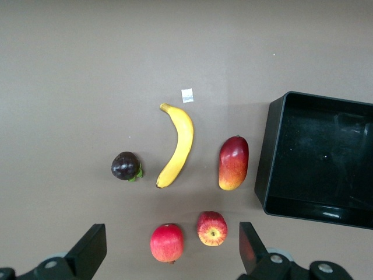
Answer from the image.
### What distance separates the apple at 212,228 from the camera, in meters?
0.478 m

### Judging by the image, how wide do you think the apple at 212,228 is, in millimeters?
65 mm

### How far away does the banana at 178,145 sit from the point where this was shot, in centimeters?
49.9 cm

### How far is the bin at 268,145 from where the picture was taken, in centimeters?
47.3 cm

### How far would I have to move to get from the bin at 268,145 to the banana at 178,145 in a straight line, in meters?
0.192 m

